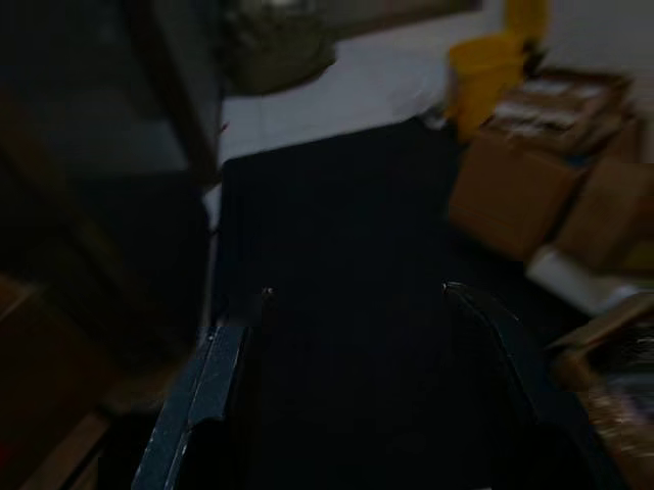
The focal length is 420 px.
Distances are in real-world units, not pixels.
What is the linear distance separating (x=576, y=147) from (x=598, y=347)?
48.1 cm

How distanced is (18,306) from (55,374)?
0.10m

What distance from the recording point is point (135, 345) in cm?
93.3

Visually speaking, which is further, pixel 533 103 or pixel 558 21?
pixel 558 21

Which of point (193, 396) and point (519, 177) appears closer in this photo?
point (193, 396)

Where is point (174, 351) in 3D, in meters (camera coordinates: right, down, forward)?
(-0.357, 0.259, 0.960)

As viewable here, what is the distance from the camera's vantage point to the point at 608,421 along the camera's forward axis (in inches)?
18.12

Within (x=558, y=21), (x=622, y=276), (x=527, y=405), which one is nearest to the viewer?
(x=527, y=405)

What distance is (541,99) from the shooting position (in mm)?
871

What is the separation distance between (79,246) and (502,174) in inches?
34.59

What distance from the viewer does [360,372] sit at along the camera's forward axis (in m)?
0.90

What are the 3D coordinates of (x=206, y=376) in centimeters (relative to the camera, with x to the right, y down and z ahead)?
(-2.2, 2.4, 7.4)

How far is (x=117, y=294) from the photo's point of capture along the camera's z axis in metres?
0.83

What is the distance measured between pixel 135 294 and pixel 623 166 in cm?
97.5

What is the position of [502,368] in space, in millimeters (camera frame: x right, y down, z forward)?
(32, 24, 77)

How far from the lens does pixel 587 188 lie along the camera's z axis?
0.81 metres

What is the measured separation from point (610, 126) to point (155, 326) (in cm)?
104.6

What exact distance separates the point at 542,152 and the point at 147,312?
0.90m

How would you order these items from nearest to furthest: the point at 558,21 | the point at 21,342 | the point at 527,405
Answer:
the point at 527,405 → the point at 21,342 → the point at 558,21

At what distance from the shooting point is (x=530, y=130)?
878 mm

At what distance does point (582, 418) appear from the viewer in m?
0.07

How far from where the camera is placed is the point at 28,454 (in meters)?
0.45
